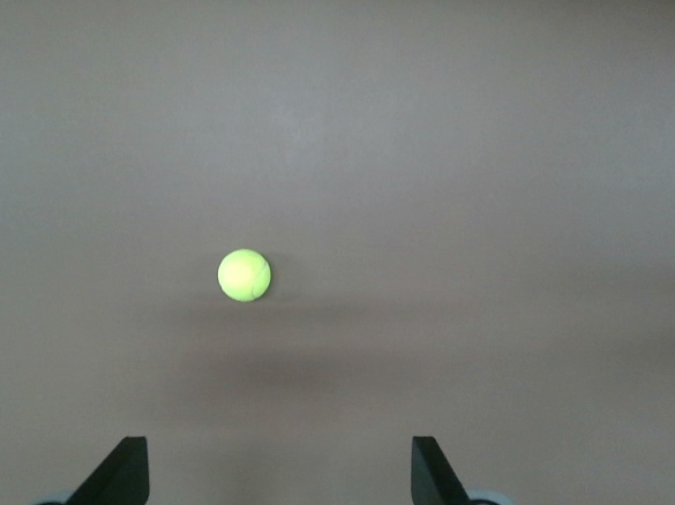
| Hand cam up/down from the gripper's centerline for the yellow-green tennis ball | Up |
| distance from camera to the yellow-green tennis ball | 545 mm |
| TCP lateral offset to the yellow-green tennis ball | 71 mm to the left |
